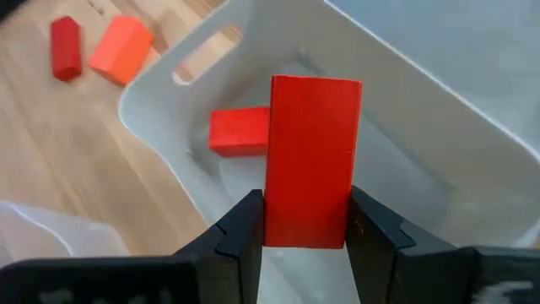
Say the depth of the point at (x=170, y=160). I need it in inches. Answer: Roughly 7.2 in.
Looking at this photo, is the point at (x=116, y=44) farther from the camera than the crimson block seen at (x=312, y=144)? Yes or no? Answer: Yes.
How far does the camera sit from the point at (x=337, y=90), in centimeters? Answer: Roughly 9.0 cm.
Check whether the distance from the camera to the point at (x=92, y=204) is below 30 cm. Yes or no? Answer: Yes.
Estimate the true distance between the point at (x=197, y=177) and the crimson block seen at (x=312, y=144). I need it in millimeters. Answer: Roughly 143 mm.
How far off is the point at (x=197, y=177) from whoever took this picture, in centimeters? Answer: Roughly 21.3 cm.
